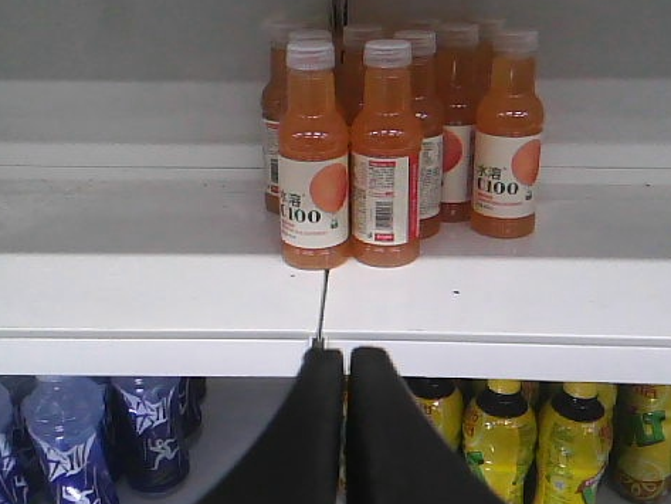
> So is the spot at pixel (334,303) further from the camera than 30in, would you say?
A: Yes
B: No
B
> I'd like to know the distance between the spot at pixel (26,354) and the spot at pixel (386,138).
A: 80.9in
B: 24.1in
C: 44.2in
D: 13.2in
D
> How far back from the lens is the spot at pixel (629,83)?
A: 30.9in
B: 63.8in
C: 15.0in
D: 7.3in
A
> Could you work out the distance between the spot at pixel (334,303) and the spot at pixel (629,83)?
A: 17.8in
B: 6.9in
C: 11.1in
A
> How distant is the spot at pixel (586,110) from the spot at pixel (666,364)?
A: 7.4in
B: 5.3in
C: 14.5in
D: 10.3in
C
> distance camera the spot at pixel (117,445)
A: 10.4in
B: 30.1in
C: 17.7in
B
> Depth estimate for the spot at pixel (386,138), please.
A: 23.4in
B: 13.1in
A
> I'd like to know which is nearer the camera: the spot at pixel (666,364) or the spot at pixel (586,110).
A: the spot at pixel (586,110)
B: the spot at pixel (666,364)
B
